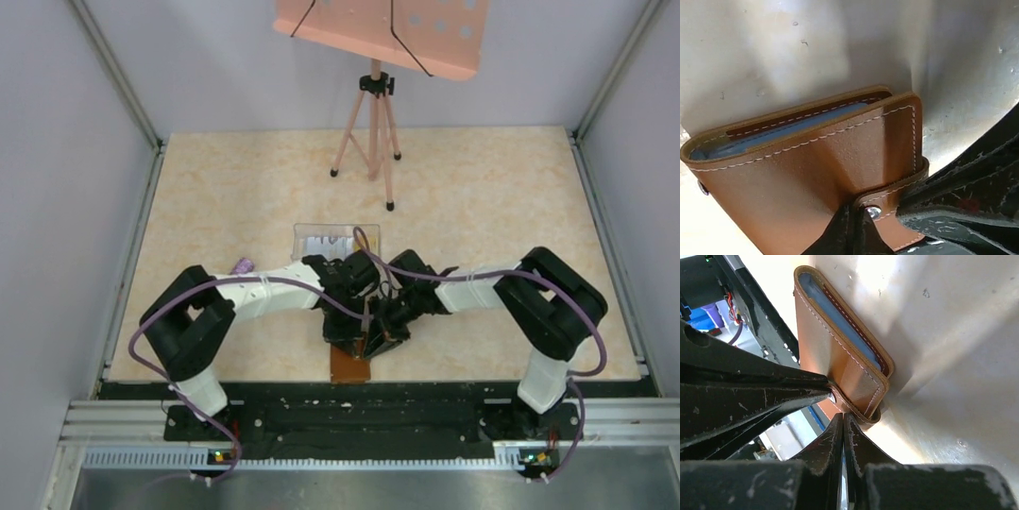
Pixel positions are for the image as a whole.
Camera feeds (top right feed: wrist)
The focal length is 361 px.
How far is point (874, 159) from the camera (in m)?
0.13
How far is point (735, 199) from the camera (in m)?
0.13
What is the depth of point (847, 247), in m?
0.10
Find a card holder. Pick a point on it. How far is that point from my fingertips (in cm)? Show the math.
Where the fingertips would meet: at (851, 219), depth ≈ 14.9 cm
Card holder: at (801, 172), depth ≈ 12.5 cm
Forward = object depth − fingertip depth = 12.5 − 14.9 = -2.4 cm
Right of the fingertips ≈ -1.8 cm
Down from the fingertips ≈ -1.9 cm
Distance = √(forward² + right² + down²) = √((-2.4)² + (-1.8)² + (-1.9)²) = 3.6 cm
